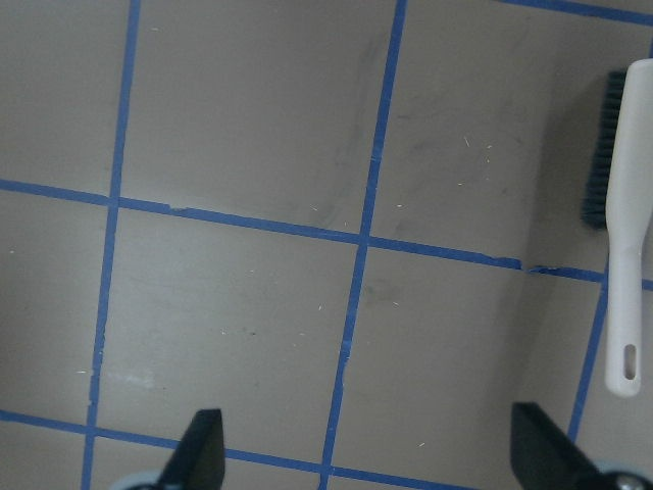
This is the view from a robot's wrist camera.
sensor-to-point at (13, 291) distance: 47.2 cm.
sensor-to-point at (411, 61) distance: 43.4 cm.
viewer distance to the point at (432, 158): 44.4 cm.
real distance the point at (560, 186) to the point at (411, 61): 18.1 cm.
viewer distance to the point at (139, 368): 47.7 cm.
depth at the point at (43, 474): 49.4 cm.
